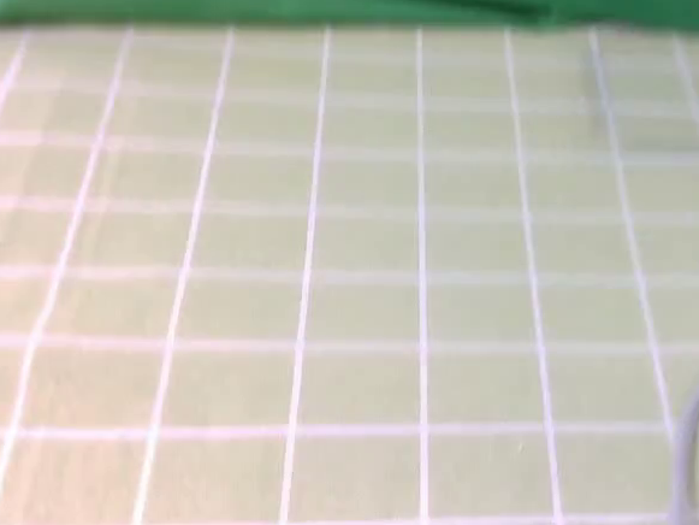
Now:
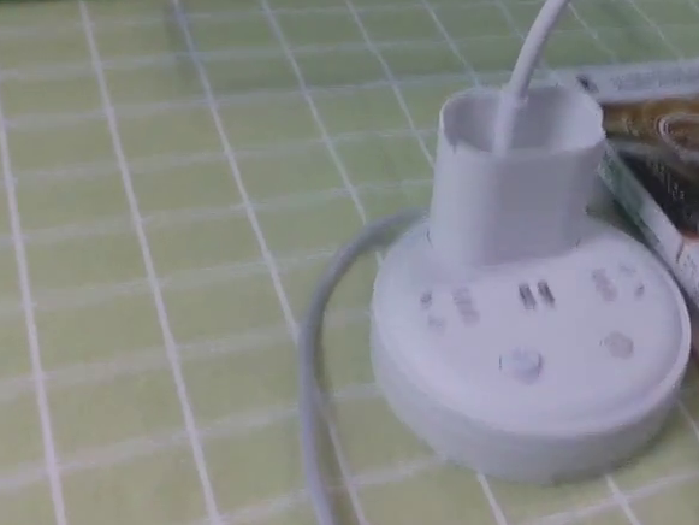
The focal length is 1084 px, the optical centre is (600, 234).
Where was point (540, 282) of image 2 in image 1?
out of view
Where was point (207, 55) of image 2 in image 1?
[620, 104]
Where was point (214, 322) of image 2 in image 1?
[591, 407]
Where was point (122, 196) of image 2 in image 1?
[522, 248]
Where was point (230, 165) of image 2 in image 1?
[627, 230]
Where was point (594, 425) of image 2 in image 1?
out of view
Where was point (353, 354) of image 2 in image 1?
out of view
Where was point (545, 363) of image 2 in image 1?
out of view
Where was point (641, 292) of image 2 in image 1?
out of view
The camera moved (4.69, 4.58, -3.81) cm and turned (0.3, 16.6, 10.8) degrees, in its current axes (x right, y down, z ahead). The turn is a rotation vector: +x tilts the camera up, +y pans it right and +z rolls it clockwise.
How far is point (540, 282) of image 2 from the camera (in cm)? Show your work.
Same point in image 1: out of view, so can't triangulate
Depth by eye ≈ 45.9 cm
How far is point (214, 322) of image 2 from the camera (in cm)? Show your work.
Same point in image 1: (591, 407)
Lens distortion: small
With the camera's turn undone = (591, 407) rotated by (-0.3, -16.6, -10.8) degrees = (304, 449)
Disparity in y = 449 - 322 = 127 px
Pixels from centre = 449 - 234 = 215 px
Depth = (focal length × move down - pixels from centre × move ahead) / disparity = (1084 × 4.58 - 215 × (-3.81)) / 127 = (4964.72 - (-819.15)) / 127 = 5783.87 / 127 = 45.5 cm
